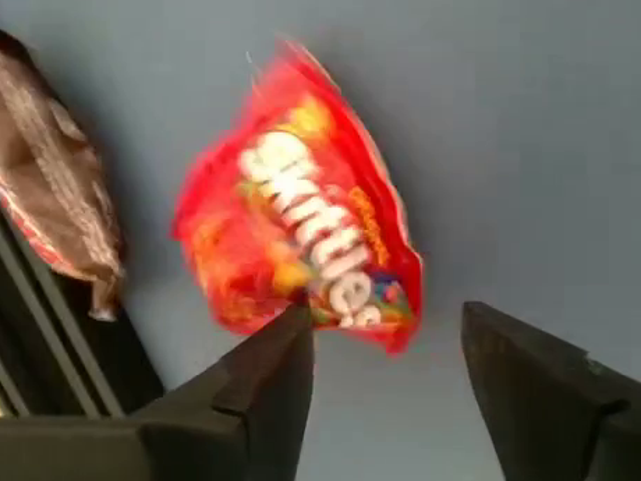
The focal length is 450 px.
Let me know the depth of the red candy pack near (307,254).
10.8 cm
How far from the tips of my gripper is the dark maroon candy pack near (28,149)?
11.2 cm
Determine the lateral and vertical displacement of the end effector required to align it with the red candy pack near (307,254) in the gripper's own frame.
Left 1.9 cm and up 1.8 cm
